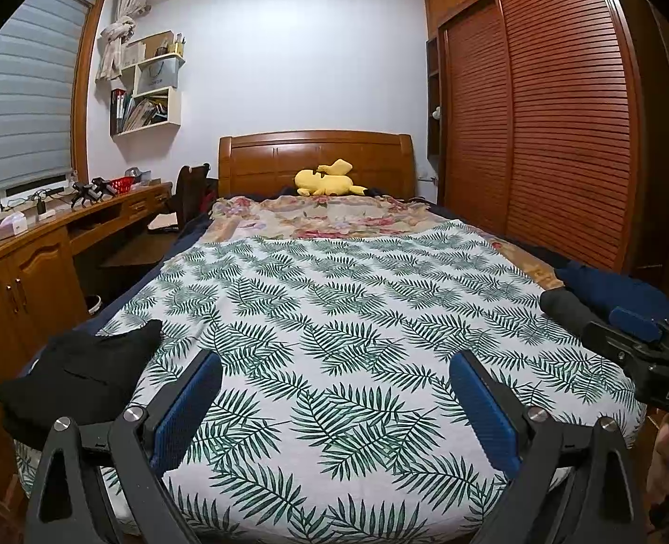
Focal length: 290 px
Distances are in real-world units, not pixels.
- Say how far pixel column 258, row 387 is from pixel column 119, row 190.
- Roughly 1.744 meters
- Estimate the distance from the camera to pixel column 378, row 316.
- Roughly 0.601 meters
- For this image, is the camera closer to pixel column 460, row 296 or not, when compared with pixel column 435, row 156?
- Yep
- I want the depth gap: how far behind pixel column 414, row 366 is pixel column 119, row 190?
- Roughly 0.971 meters
